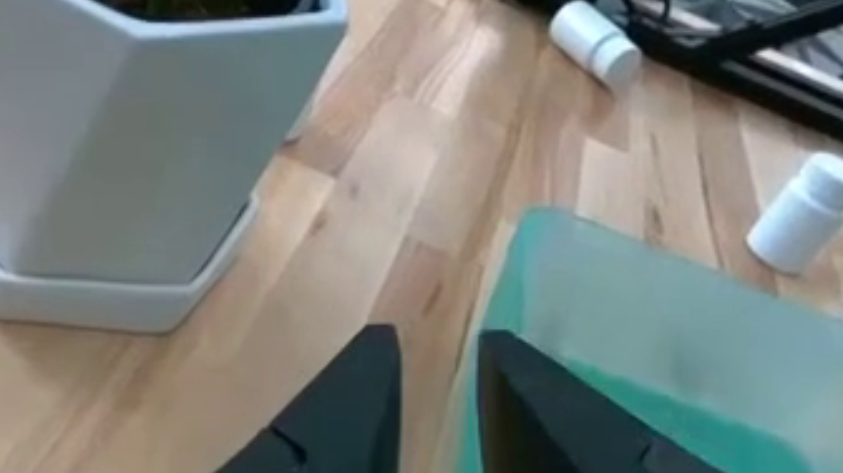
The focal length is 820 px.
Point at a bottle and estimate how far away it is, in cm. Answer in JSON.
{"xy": [806, 215], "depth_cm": 48.0}
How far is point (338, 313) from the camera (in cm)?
35.8
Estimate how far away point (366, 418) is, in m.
0.077
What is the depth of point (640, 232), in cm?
49.5
